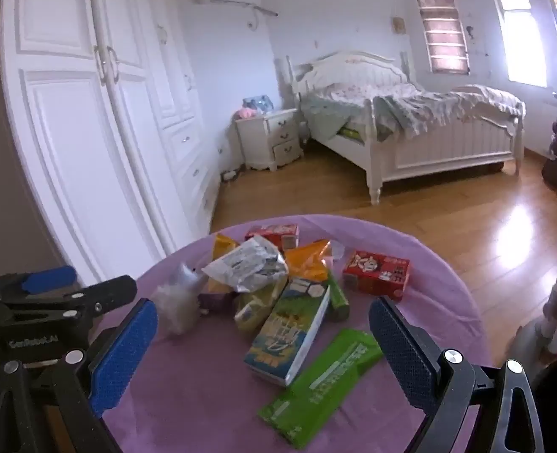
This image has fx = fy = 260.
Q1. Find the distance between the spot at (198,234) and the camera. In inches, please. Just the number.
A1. 54.9

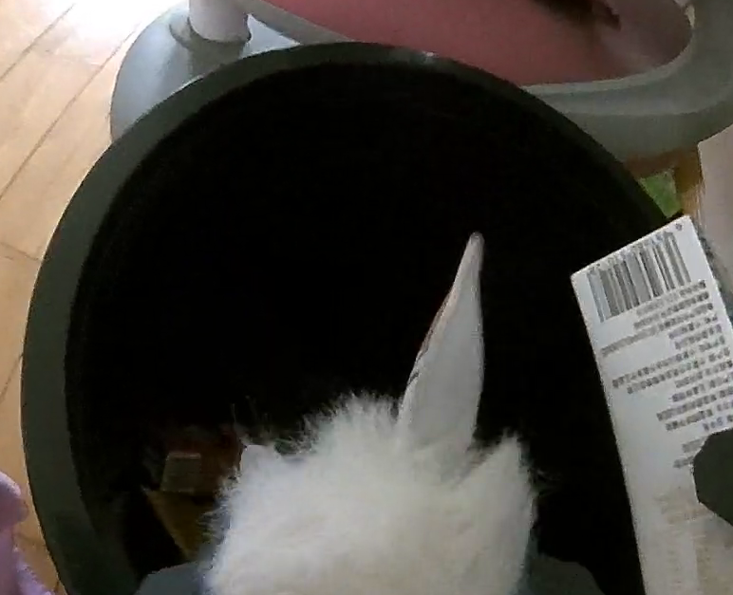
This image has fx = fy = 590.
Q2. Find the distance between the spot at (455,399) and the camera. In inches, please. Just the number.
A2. 4.1

